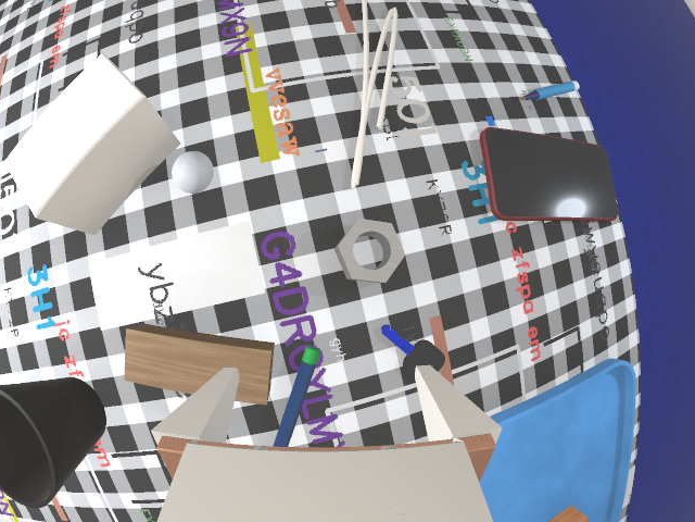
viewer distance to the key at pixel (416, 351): 23.8 cm.
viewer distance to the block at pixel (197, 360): 19.0 cm.
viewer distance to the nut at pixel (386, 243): 23.0 cm.
